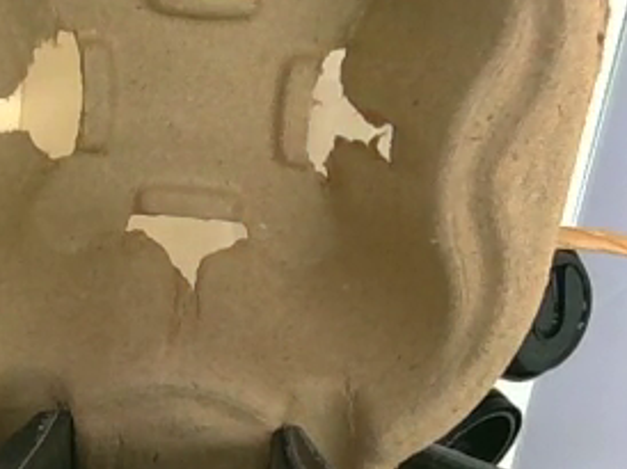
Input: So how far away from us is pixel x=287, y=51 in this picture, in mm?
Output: 151 mm.
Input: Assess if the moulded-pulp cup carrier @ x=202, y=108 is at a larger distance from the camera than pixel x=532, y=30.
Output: Yes.
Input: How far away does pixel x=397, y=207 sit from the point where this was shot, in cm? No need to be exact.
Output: 15 cm.
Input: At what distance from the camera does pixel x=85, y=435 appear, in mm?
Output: 136 mm.
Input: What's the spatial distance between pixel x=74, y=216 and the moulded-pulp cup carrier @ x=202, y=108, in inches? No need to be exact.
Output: 1 in.
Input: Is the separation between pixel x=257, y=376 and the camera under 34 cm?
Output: Yes.
